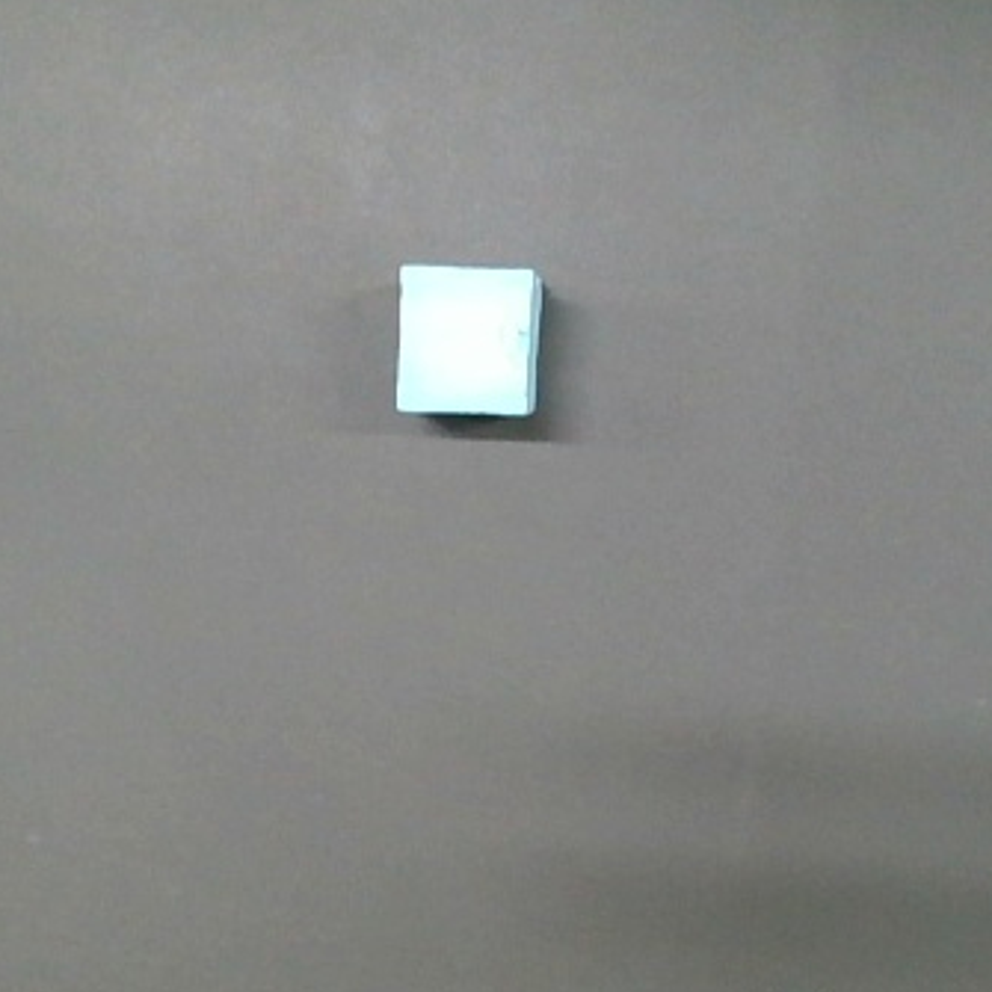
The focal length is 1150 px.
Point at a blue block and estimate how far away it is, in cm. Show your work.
Pixel: (466, 318)
Endpoints: (467, 412), (471, 267)
Span in the image = √((471 − 467)² + (412 − 267)²) = 145 px
Real span ≈ 6.0 cm
Distance from the camera = focal length × real span / span in the image = 1150 × 6.0 / 145 = 47.6 cm
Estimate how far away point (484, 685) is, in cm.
58.7
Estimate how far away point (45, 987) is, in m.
0.643
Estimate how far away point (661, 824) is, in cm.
59.5
